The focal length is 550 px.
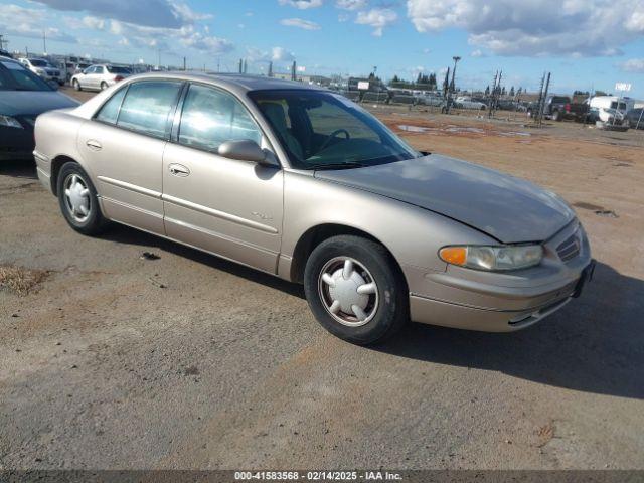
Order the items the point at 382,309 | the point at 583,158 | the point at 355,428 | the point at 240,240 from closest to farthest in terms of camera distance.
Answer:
the point at 355,428 → the point at 382,309 → the point at 240,240 → the point at 583,158

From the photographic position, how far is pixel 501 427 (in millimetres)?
2766

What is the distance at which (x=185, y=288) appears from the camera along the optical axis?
4191 mm

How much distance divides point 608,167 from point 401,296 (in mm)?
11545

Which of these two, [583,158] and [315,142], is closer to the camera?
[315,142]

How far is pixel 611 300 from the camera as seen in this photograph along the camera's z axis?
4.45 meters

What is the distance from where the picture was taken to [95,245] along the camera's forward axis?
5.00 m

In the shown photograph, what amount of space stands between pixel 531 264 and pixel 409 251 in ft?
2.36

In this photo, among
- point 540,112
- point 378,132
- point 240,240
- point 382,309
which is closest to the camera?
point 382,309

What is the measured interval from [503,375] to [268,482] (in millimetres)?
1626

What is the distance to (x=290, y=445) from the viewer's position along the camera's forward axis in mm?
2527

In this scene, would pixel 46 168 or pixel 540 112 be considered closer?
pixel 46 168

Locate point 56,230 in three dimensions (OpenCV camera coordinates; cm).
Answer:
(-257, -10, 531)

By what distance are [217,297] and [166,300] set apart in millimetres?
366

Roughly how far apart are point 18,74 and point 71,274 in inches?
225

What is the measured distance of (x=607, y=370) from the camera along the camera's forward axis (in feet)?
11.0

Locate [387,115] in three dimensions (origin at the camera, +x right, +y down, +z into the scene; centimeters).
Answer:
(347, -666, 2888)

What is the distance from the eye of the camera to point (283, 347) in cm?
340

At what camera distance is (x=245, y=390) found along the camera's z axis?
2.92 meters

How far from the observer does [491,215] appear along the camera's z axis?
3.27 m

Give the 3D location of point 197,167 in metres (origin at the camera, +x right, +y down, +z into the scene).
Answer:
(-0.90, -0.54, 3.99)

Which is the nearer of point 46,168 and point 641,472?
point 641,472

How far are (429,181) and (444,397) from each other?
142 centimetres
